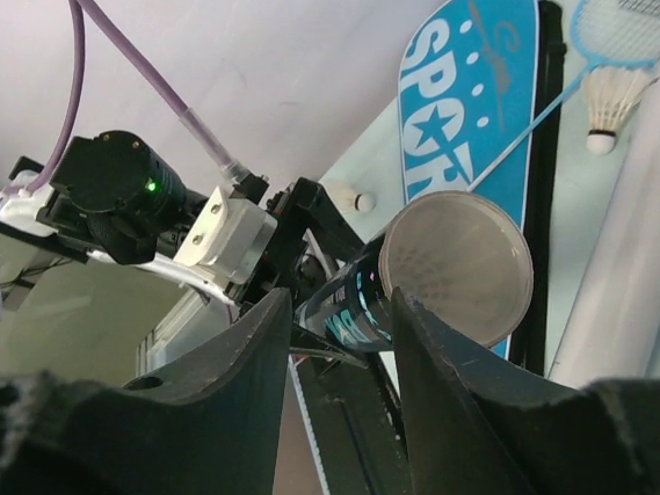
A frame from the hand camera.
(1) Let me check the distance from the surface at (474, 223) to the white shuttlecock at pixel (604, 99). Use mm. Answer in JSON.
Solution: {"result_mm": 361}
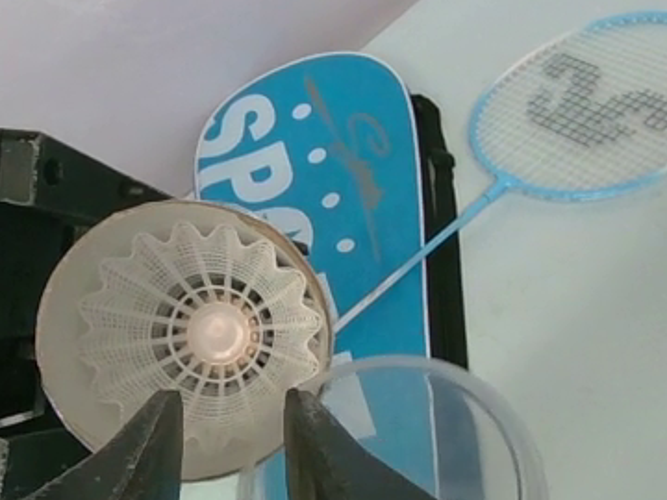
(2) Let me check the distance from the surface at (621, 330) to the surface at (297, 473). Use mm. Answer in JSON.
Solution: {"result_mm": 495}
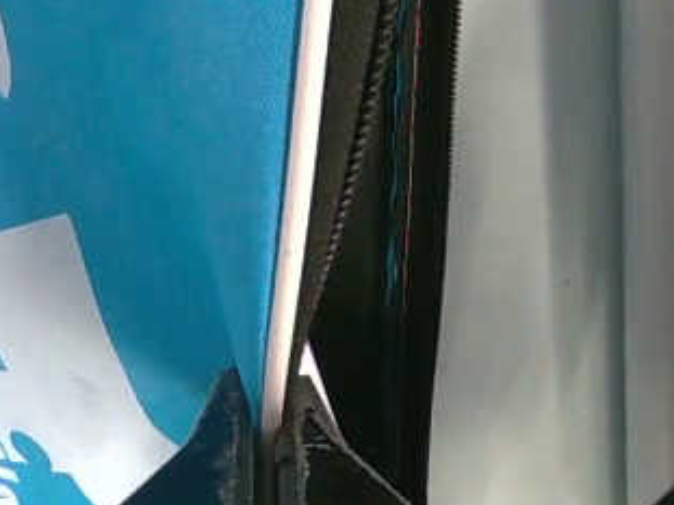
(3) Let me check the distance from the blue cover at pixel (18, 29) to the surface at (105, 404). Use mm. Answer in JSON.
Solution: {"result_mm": 79}
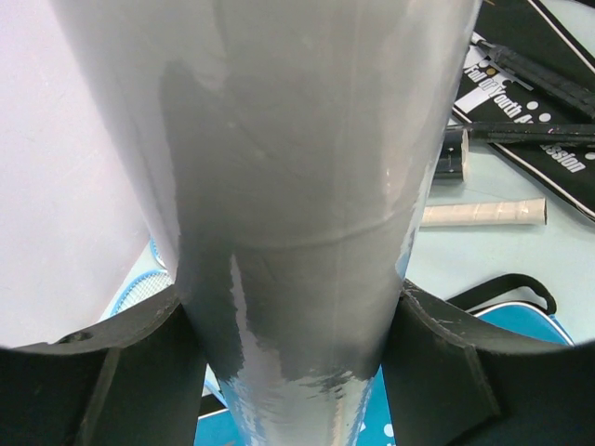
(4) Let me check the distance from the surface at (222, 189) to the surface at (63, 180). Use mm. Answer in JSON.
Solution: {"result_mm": 656}
